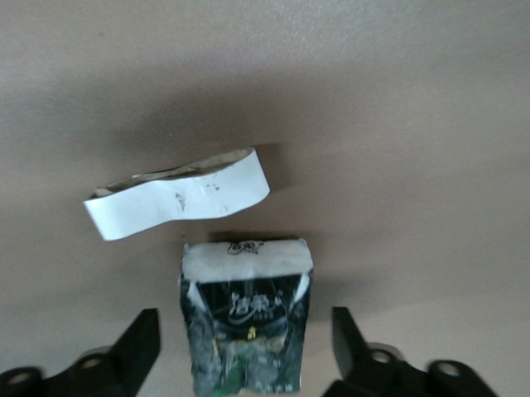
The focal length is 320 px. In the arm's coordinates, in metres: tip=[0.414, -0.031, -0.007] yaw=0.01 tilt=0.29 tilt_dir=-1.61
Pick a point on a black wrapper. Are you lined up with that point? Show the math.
Black wrapper: pixel (245, 327)
Spot straight below the gripper: (245, 316)
Offset right in the picture ≈ 0.003 m
Offset up in the picture ≈ 0.022 m (measured in the arm's xy plane; from this camera angle, the point appears below the landing spot)
Picture right, in the arm's axes = (cos(yaw), sin(yaw)) = (cos(0.01), sin(0.01)) = (1.000, 0.010)
Picture up, in the arm's axes = (-sin(yaw), cos(yaw)) = (-0.010, 1.000)
Move = offset right × picture right + offset up × picture up = 0.003 × (1.000, 0.010) + 0.022 × (-0.010, 1.000) = (0.003, 0.022) m
New position = tip + move = (0.414, -0.031) + (0.003, 0.022) = (0.417, -0.009) m
Length of the move = √(0.003² + 0.022²) = 0.022 m
Lined up (within 0.02 m)? 0.022 ≥ 0.02, so no
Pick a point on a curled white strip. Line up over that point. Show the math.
Curled white strip: pixel (179, 194)
Spot straight below the gripper: (245, 316)
Offset right in the picture ≈ -0.020 m
Offset up in the picture ≈ 0.075 m
Picture right, in the arm's axes = (cos(yaw), sin(yaw)) = (cos(0.01), sin(0.01)) = (1.000, 0.010)
Picture up, in the arm's axes = (-sin(yaw), cos(yaw)) = (-0.010, 1.000)
Move = offset right × picture right + offset up × picture up = -0.020 × (1.000, 0.010) + 0.075 × (-0.010, 1.000) = (-0.021, 0.075) m
New position = tip + move = (0.414, -0.031) + (-0.021, 0.075) = (0.393, 0.044) m
Length of the move = √((-0.021)² + 0.075²) = 0.078 m
Lined up before the move (within 0.02 m)? 0.078 ≥ 0.02, so no
